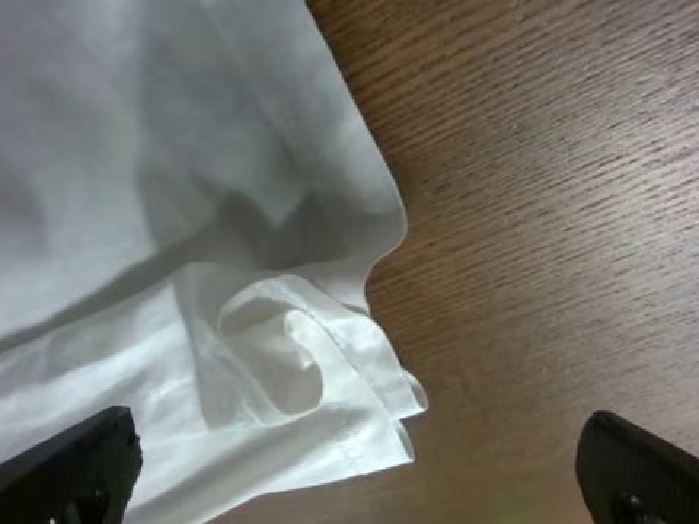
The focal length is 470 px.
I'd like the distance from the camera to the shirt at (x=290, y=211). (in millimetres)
127 millimetres
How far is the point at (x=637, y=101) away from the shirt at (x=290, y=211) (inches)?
3.5 inches
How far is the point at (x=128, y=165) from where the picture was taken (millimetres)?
120 millimetres
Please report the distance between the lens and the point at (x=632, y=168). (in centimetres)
11.8 centimetres
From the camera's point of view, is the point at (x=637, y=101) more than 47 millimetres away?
Yes
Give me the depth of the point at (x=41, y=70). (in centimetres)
10.8 centimetres
